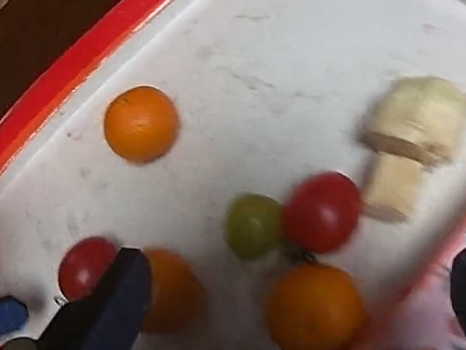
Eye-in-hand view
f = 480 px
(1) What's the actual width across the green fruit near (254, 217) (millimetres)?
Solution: 22 millimetres
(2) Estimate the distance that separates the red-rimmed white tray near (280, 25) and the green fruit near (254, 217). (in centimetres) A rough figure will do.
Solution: 11 centimetres
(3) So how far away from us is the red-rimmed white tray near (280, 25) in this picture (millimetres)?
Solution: 241 millimetres
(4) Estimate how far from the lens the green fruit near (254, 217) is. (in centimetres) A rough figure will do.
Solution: 18 centimetres
